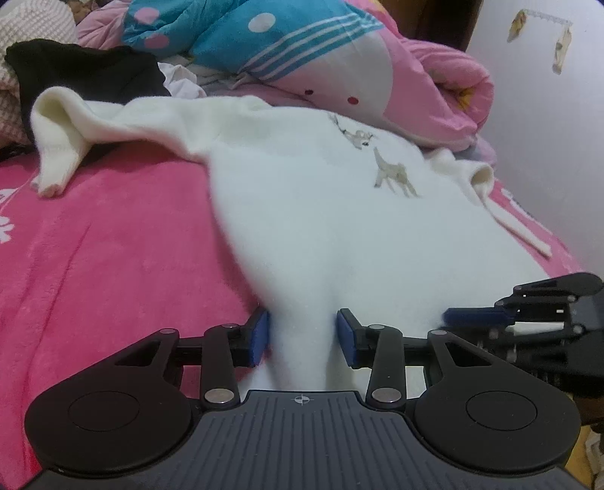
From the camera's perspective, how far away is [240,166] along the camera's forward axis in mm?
266

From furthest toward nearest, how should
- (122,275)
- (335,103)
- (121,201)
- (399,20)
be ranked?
(399,20) > (335,103) > (121,201) > (122,275)

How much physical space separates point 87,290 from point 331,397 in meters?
0.147

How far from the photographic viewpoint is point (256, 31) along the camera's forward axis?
1.467ft

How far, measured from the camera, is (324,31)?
16.81 inches

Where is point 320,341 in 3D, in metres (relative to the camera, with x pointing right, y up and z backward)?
(0.009, -0.047, -0.137)

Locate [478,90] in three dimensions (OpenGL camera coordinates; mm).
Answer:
(464, 419, -552)

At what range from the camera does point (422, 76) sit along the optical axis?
0.443 metres

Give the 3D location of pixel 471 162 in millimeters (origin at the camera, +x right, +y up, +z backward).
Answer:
(347, 178, -487)

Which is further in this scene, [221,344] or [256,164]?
[256,164]

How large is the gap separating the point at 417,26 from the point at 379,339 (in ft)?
10.141

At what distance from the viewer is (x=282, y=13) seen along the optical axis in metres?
0.431

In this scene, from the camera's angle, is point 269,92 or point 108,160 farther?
point 269,92

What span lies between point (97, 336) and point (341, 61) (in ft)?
1.825

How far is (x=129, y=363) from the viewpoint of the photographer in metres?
0.073

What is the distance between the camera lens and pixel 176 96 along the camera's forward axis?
1.406 ft

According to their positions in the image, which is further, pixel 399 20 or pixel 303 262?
pixel 399 20

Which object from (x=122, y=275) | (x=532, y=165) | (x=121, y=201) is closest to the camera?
(x=122, y=275)

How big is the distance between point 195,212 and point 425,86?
1.653 ft

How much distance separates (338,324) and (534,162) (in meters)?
1.761

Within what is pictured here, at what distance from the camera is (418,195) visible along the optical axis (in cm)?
38.4

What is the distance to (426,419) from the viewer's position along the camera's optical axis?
0.050m

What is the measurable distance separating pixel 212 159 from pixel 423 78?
44.6 centimetres
